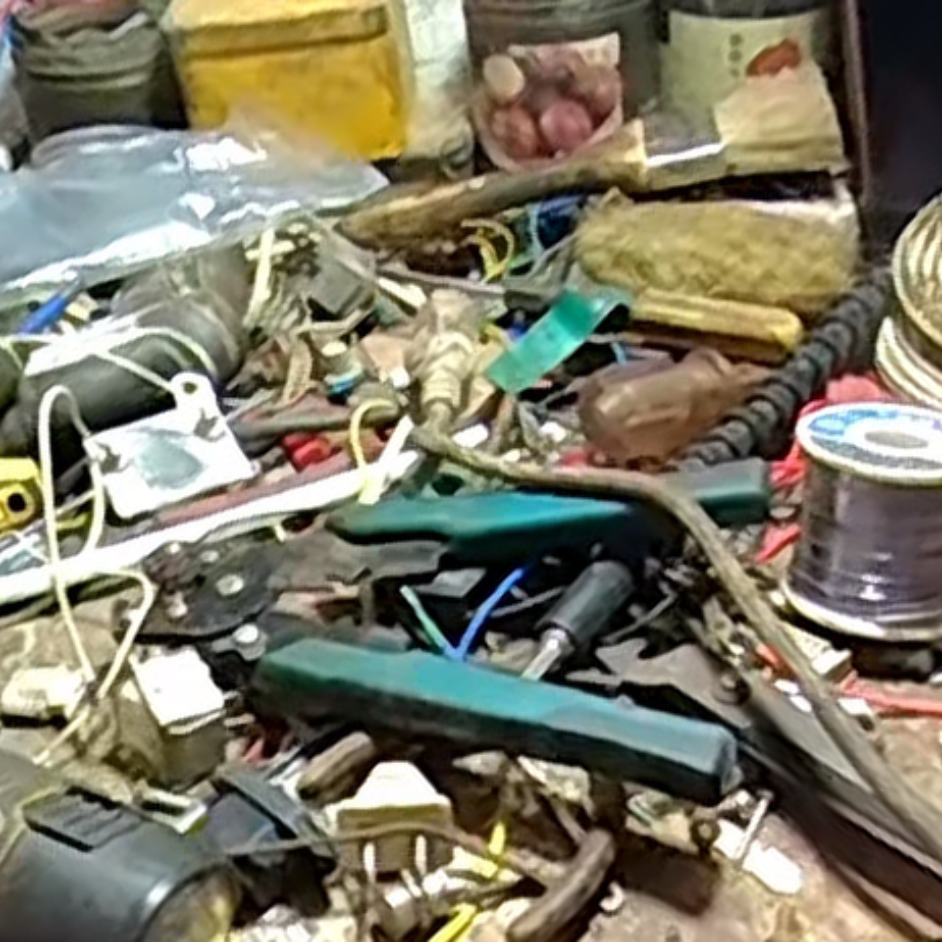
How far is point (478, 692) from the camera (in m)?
0.396
